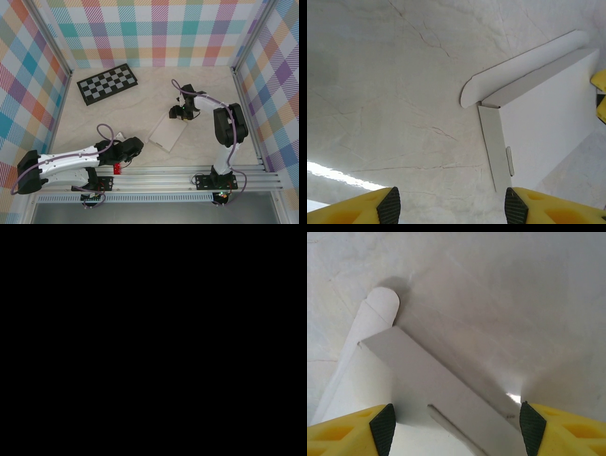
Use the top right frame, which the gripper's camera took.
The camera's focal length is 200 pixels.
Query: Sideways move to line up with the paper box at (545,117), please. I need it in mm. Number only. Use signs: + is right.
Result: 110
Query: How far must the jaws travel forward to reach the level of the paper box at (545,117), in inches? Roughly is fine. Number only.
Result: 6
